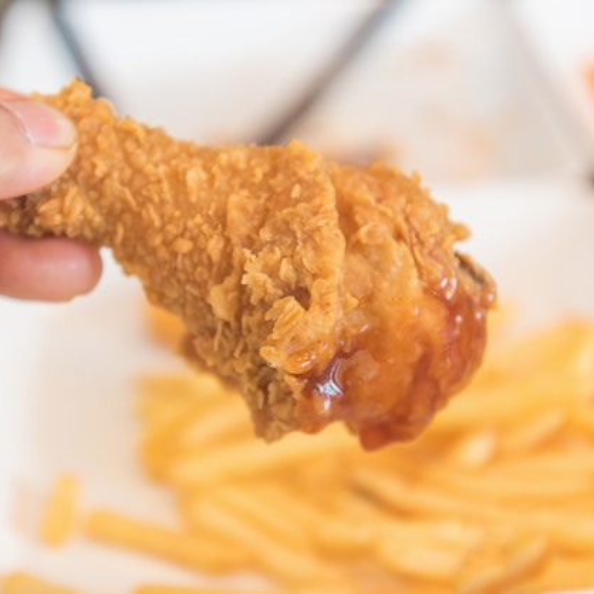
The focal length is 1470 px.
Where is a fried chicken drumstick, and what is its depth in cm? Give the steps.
Pixel: (280, 269)
Edge pixels: (46, 98), (472, 367)
Size in the image = √((472 − 46)² + (367 − 98)²) = 504 px
Physical size ≈ 10.3 cm
Distance from the camera = focal length × physical size ÷ size in the image = 1470 × 10.3 ÷ 504 = 30.0 cm
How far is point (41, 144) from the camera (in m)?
0.299
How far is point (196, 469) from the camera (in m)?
0.372
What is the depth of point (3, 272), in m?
0.336
